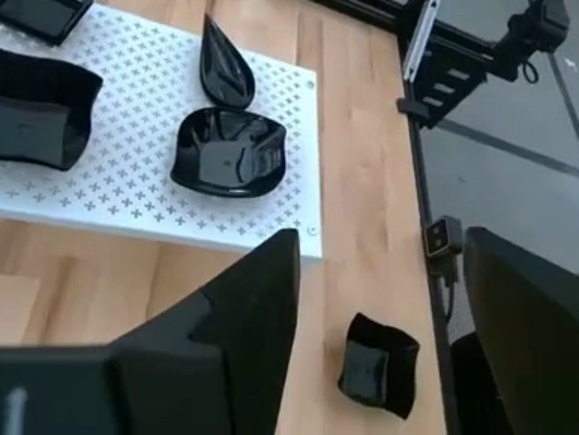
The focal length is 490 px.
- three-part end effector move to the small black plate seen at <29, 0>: 26cm to the left / 5cm up / 32cm forward
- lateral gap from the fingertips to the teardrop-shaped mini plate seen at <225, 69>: 12cm to the left
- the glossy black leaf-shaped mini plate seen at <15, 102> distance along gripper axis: 25cm
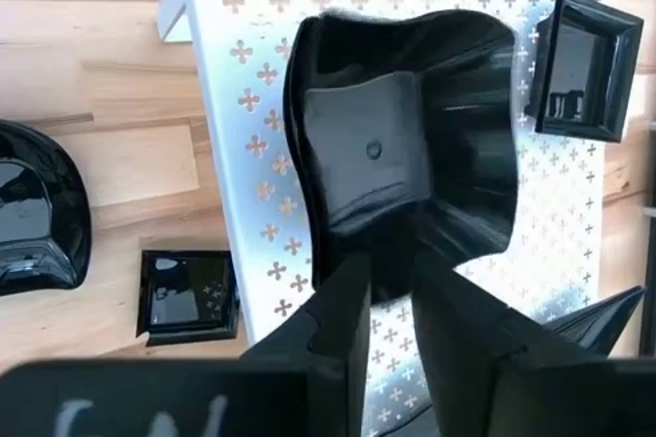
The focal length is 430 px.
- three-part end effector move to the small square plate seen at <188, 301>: 12cm to the left / 10cm down / 14cm forward
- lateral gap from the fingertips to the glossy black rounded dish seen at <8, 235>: 20cm to the left
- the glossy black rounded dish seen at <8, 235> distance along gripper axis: 11cm
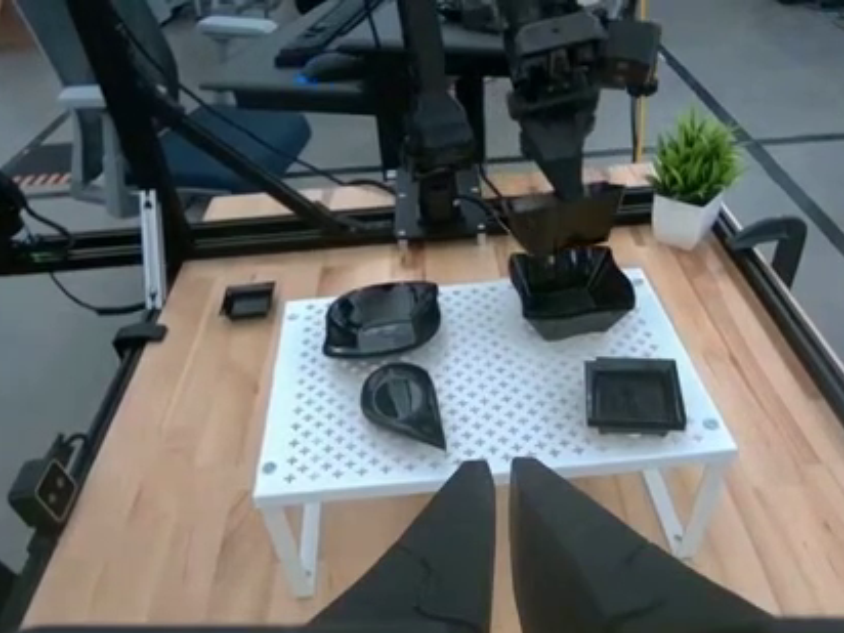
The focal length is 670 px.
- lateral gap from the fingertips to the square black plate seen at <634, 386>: 12cm to the right
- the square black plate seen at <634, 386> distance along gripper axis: 33cm
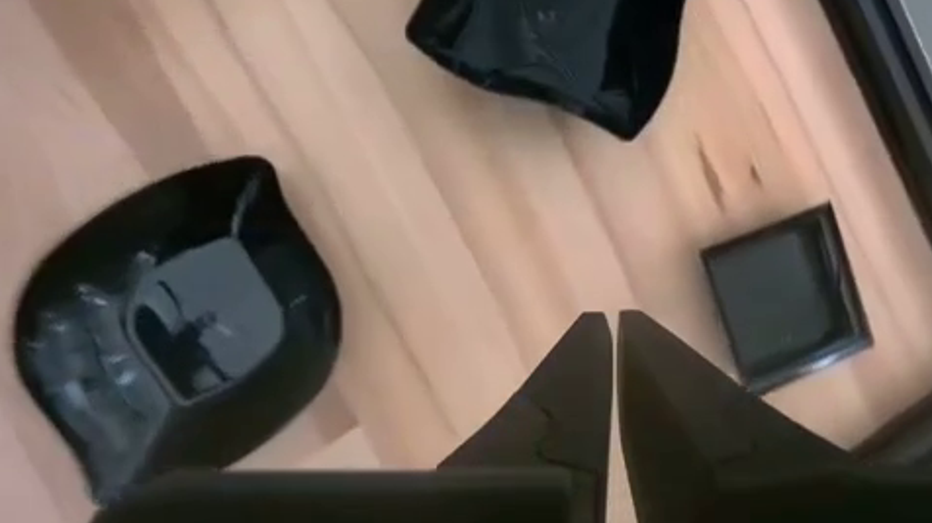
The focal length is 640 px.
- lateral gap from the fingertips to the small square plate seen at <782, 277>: 8cm to the right
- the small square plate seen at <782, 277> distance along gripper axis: 14cm
